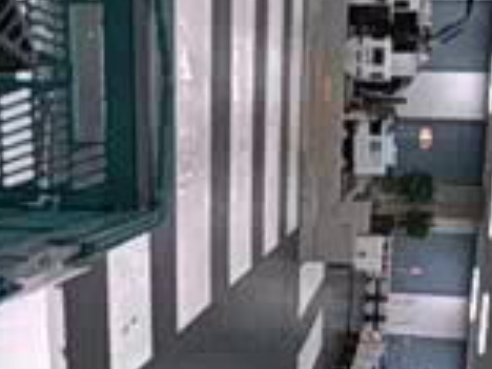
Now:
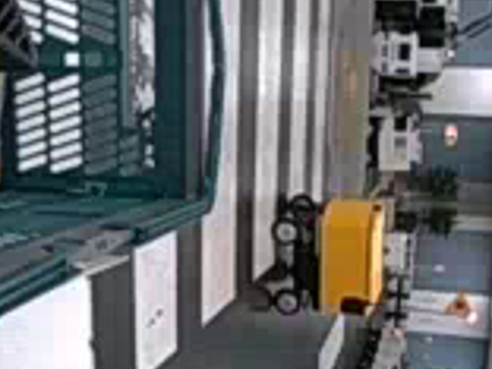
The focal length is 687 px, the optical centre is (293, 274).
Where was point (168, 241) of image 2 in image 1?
[139, 249]
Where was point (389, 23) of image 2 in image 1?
[363, 28]
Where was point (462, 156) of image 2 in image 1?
[436, 158]
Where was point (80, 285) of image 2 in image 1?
[34, 297]
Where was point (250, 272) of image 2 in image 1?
[226, 278]
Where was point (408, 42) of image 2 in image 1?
[382, 46]
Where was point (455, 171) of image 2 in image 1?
[430, 174]
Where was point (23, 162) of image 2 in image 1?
out of view
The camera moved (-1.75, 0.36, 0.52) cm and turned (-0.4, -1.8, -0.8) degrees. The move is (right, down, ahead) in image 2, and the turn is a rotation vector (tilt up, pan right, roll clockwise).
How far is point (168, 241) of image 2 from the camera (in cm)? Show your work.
In image 1: (139, 249)
Lens distortion: small
Corrected for the turn = (139, 249) rotated by (0.4, 1.8, 0.8) degrees = (162, 242)
Disparity in x = 162 - 168 = -6 px, too small to triangulate
Depth: about 280.2 cm
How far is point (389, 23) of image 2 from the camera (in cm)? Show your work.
In image 1: (363, 28)
Lens distortion: small
Corrected for the turn = (363, 28) rotated by (0.4, 1.8, 0.8) degrees = (389, 23)
Disparity in x = 389 - 389 = 0 px, too small to triangulate
Depth: about 871.2 cm
